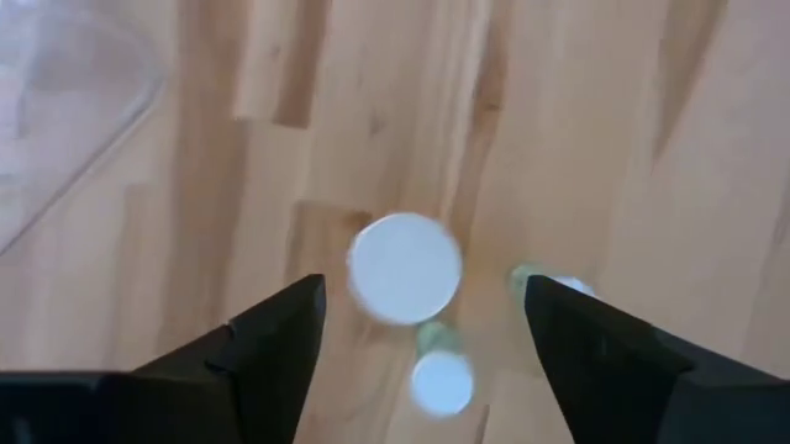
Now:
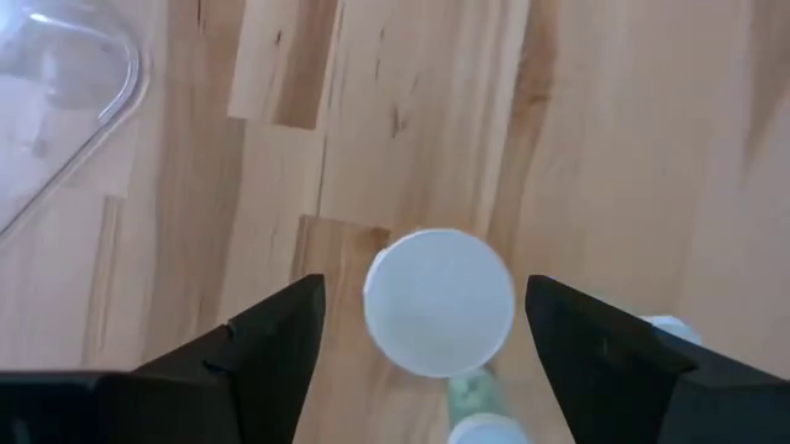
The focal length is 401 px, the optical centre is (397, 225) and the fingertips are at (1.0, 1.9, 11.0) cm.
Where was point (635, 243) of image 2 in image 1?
[569, 224]
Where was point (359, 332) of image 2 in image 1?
[345, 297]
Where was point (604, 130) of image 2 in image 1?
[545, 133]
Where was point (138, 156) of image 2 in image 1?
[156, 150]
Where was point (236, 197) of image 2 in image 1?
[241, 186]
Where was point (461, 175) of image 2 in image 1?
[429, 168]
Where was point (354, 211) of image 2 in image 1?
[341, 196]
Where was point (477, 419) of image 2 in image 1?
[433, 356]
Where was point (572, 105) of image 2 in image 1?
[520, 113]
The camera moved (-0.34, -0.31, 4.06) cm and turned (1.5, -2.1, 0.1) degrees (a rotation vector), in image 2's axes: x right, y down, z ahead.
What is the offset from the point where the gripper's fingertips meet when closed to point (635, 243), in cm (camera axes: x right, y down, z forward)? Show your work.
Match in image 1: (569, 224)
Lens distortion: small
Corrected for the turn = (569, 224) rotated by (-1.5, 2.1, -0.1) degrees = (587, 234)
Shift in x = 587 - 635 = -48 px
Pixels from centre = 587 - 397 = 190 px
Depth = (focal length * move right - pixels from centre * move ahead) / shift = (401 * (-0.34) - 190 * 4.06) / (-48) = (-136.34 - 771.4) / (-48) = -907.74 / (-48) = 18.9 cm
Right of the camera = (x - centre x) * depth / focal length = (635 - 397) * 18.9 / 401 = 11.2 cm
Down from the camera = (y - centre y) * depth / focal length = (243 - 225) * 18.9 / 401 = 0.8 cm
Offset = (right, down, depth) - fingertips = (11.2, 0.8, 18.9) - (1.0, 1.9, 11.0) = (10.2, -1.1, 7.9) cm
Is that point where the fingertips would close? no
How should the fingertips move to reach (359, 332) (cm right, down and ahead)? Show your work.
Match in image 1: (345, 297)
Lens distortion: small
Corrected for the turn = (345, 297) rotated by (-1.5, 2.1, -0.1) degrees = (360, 308)
Shift in y = 308 - 332 = -24 px
Pixels from centre = 308 - 225 = 83 px
Depth = (focal length * move down - pixels from centre * move ahead) / shift = (401 * (-0.31) - 83 * 4.06) / (-24) = (-124.31 - 336.98) / (-24) = -461.29 / (-24) = 19.2 cm
Right of the camera = (x - centre x) * depth / focal length = (359 - 397) * 19.2 / 401 = -1.8 cm
Down from the camera = (y - centre y) * depth / focal length = (332 - 225) * 19.2 / 401 = 5.1 cm
Offset = (right, down, depth) - fingertips = (-1.8, 5.1, 19.2) - (1.0, 1.9, 11.0) = (-2.8, 3.2, 8.2) cm
Is that point where the fingertips would close? no
